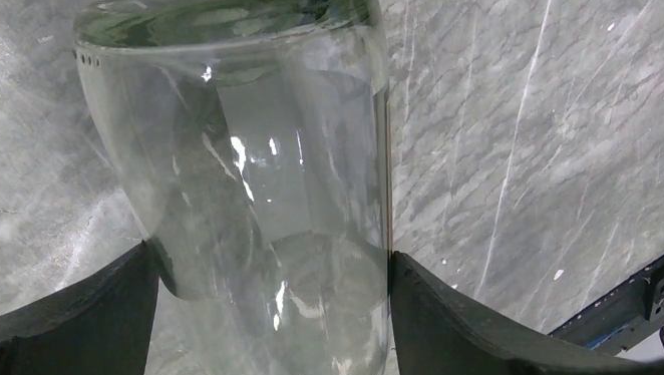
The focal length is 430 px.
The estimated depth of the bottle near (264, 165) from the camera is 0.121 metres.
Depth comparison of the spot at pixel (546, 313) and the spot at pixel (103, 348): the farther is the spot at pixel (546, 313).
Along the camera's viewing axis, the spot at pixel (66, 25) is 0.134 metres out.
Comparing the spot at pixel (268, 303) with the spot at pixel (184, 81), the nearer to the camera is the spot at pixel (184, 81).
